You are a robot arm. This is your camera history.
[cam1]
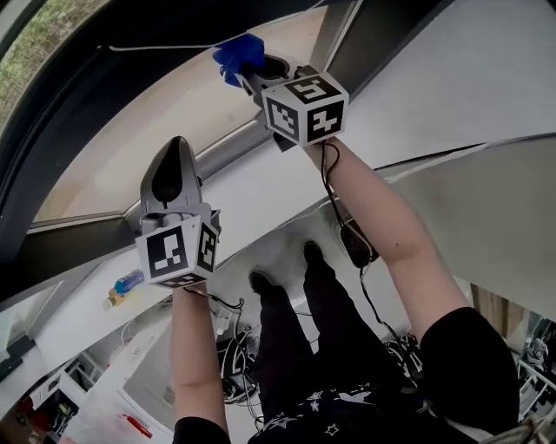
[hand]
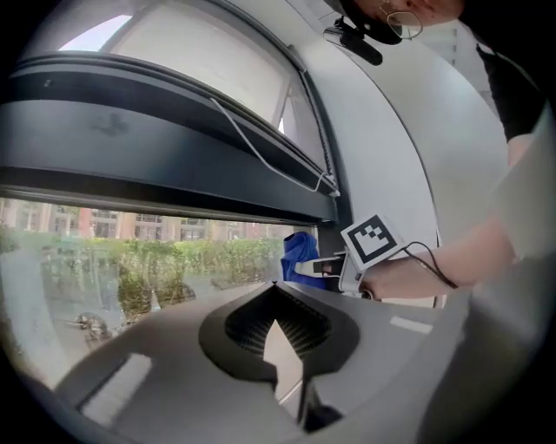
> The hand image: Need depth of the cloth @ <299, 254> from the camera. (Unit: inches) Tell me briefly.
Roughly 9.8 inches from the viewpoint.
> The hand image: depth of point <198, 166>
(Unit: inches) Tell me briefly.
Roughly 4.2 inches from the viewpoint.
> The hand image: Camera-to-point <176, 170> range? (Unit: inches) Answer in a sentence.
That's 3.6 inches.
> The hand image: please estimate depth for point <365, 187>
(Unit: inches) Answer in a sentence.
Its depth is about 14.6 inches.
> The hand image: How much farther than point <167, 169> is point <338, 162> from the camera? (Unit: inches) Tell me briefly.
Looks like 12.7 inches.
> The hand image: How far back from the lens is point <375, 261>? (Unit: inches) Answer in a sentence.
The camera is 5.3 inches from point <375, 261>.
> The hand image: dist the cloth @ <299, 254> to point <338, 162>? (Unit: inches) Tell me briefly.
Around 14.0 inches.
